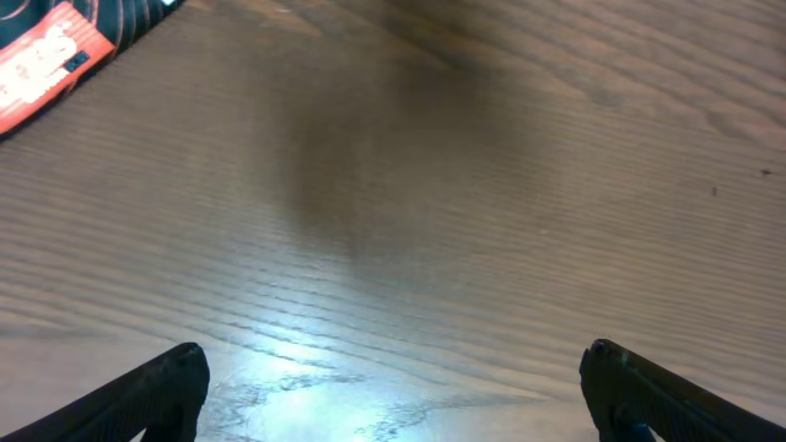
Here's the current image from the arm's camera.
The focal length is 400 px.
the label at (64, 36) forward separation from fingertips along the gripper's pointing direction:
13.9 cm
the label at (64, 36) horizontal offset from tool tip:
15.9 cm to the left
required vertical end effector shift to the label at (64, 36), wrist frame:
6.9 cm up
